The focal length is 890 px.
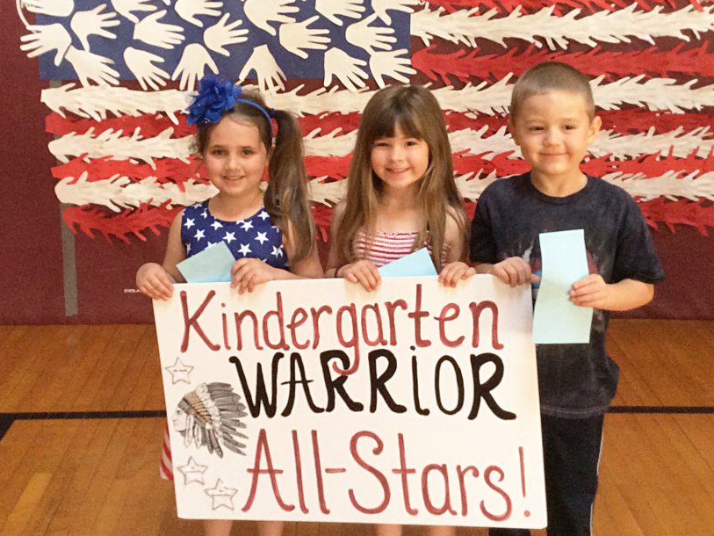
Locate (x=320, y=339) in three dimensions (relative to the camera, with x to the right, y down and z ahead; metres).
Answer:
(-0.06, 0.13, 1.61)

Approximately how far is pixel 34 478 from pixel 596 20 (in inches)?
92.1

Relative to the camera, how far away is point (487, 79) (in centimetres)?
322

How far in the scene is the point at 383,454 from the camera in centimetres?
162

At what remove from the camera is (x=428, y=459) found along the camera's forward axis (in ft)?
5.29

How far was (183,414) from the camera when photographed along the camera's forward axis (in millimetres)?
1660

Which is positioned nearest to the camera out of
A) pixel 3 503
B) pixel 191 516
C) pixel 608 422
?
pixel 191 516

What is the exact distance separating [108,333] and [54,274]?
32cm

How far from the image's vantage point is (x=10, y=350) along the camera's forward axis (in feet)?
10.5

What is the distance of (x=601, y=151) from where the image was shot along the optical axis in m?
3.25

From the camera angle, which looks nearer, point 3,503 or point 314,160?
point 3,503

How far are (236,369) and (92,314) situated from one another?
6.63 ft

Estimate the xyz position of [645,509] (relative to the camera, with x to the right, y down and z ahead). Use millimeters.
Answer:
(685, 572, 2093)

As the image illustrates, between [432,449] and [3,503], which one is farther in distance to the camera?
[3,503]

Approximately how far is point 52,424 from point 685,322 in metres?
2.29

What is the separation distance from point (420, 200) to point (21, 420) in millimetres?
1545

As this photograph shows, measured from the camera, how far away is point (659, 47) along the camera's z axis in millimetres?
3174

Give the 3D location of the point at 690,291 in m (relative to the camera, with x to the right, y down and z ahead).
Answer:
(1.28, 0.09, 3.39)

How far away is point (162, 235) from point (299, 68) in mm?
819

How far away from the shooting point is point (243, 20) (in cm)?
318

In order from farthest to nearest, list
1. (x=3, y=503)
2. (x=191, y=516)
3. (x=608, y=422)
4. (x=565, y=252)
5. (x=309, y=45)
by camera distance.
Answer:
(x=309, y=45) > (x=608, y=422) > (x=3, y=503) > (x=191, y=516) > (x=565, y=252)

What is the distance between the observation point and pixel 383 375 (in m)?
1.60
